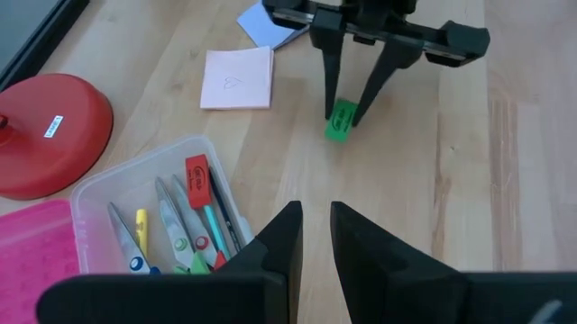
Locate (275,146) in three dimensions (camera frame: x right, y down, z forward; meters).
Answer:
(-0.015, -0.019, 0.295)

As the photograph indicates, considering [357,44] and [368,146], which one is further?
[357,44]

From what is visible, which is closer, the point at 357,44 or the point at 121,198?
the point at 121,198

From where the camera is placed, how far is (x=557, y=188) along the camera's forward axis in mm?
251

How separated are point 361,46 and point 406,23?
10.8 cm

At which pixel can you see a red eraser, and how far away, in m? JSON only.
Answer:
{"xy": [197, 180], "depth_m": 0.268}

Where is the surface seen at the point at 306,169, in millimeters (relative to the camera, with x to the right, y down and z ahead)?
(15, 5, 282)

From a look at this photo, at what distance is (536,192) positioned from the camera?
0.251 metres

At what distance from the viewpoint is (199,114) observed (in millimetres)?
321

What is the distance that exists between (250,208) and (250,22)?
0.241m

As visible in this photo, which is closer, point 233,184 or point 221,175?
point 221,175

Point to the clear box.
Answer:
[118,194]

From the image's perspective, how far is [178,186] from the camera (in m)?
0.276

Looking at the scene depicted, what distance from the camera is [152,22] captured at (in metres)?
0.394

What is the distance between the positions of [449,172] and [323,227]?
12.7 centimetres

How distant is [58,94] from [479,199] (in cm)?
43.9

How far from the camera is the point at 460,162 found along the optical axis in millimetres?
269

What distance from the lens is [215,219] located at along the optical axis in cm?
25.9

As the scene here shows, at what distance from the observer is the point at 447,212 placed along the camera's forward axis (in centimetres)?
25.1
